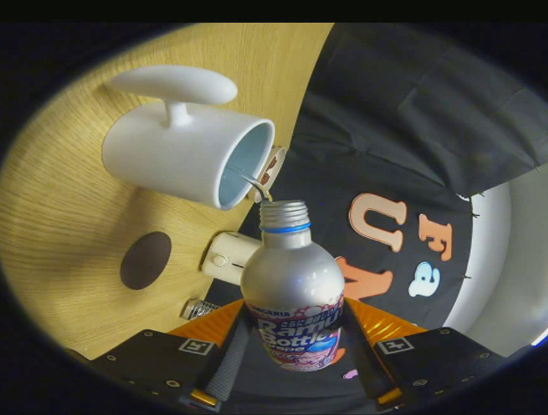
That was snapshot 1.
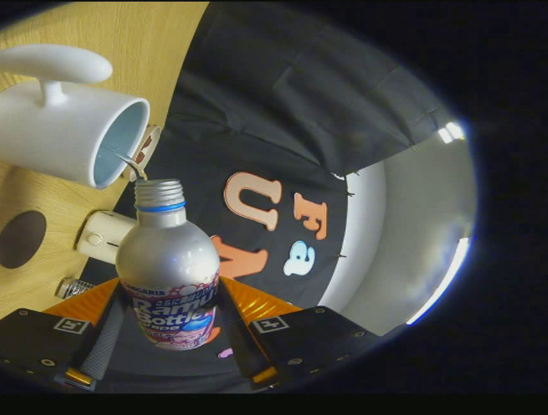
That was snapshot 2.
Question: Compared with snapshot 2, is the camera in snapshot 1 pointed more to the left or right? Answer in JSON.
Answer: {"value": "left"}

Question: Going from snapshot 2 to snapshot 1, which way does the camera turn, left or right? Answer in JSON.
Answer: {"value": "left"}

